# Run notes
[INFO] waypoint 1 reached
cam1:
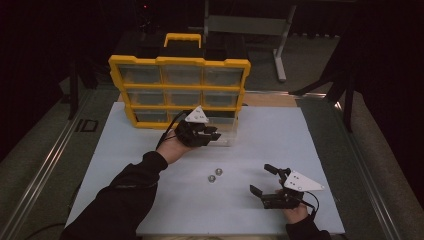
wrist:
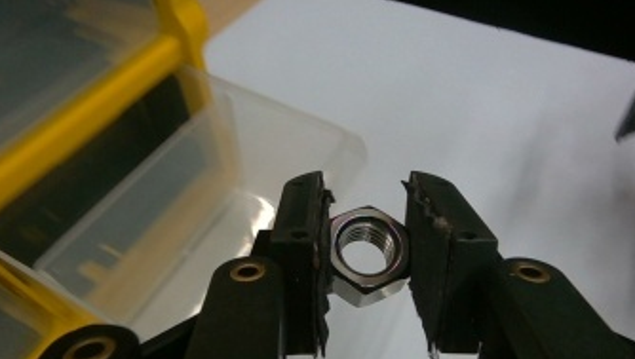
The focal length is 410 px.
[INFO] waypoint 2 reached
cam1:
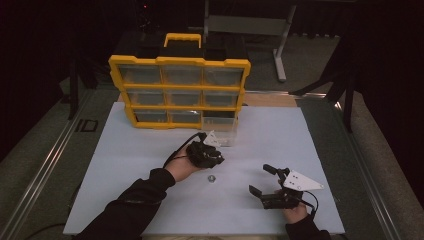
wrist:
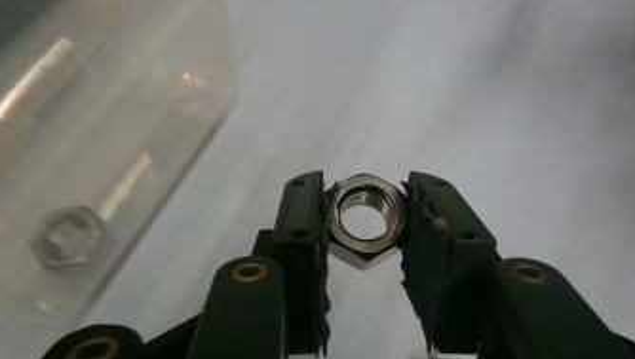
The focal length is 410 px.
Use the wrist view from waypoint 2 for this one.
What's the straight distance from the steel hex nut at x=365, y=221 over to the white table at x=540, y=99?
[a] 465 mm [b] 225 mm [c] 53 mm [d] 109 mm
d
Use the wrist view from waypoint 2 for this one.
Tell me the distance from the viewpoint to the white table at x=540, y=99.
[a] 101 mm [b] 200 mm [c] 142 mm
b
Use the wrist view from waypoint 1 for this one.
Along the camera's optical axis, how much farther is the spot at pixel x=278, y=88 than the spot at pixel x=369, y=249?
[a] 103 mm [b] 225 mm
a
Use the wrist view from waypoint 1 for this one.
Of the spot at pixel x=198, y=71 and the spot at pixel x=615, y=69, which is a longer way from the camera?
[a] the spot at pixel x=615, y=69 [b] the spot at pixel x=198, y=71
a
